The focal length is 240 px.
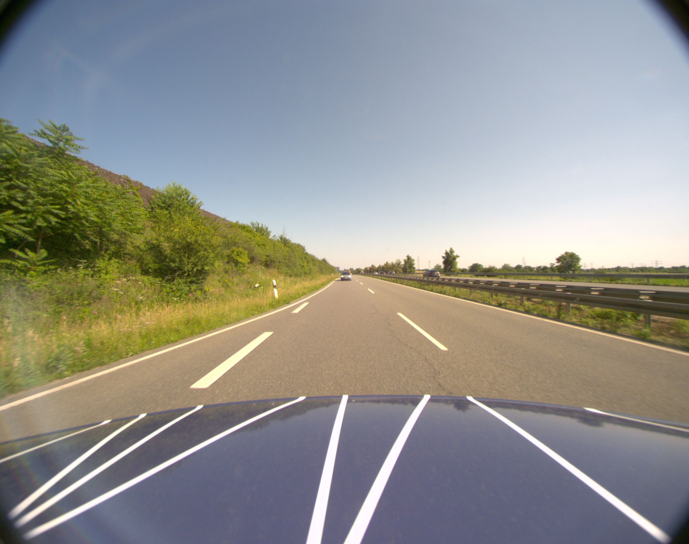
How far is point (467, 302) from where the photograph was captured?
1196 cm

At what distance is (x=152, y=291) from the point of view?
10.4m

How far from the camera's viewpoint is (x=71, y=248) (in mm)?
8829

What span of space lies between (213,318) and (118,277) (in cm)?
576

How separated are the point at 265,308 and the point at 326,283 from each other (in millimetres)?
18937

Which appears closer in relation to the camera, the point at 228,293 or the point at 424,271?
the point at 228,293

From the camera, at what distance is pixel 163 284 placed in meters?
11.6

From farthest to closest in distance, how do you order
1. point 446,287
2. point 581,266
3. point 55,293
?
point 581,266 → point 446,287 → point 55,293

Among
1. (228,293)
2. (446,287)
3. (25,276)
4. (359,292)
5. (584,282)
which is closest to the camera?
(25,276)

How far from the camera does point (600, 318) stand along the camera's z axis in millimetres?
7135

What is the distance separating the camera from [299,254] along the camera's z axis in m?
39.4

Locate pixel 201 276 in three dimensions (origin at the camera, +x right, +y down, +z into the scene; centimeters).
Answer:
(-711, 9, 1196)

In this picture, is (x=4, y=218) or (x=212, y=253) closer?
(x=4, y=218)

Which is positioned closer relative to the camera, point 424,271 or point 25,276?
point 25,276

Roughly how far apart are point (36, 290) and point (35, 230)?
1.74 m

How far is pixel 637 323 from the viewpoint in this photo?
647 centimetres

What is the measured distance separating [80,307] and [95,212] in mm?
3426

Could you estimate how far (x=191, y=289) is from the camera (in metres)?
11.5

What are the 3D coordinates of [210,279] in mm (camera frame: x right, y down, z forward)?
(-8230, 263, 14757)

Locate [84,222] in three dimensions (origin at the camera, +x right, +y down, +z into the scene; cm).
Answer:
(-828, -164, 767)

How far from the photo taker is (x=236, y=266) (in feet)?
63.8

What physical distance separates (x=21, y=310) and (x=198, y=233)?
6.39 m

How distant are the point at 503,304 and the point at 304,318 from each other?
874 cm
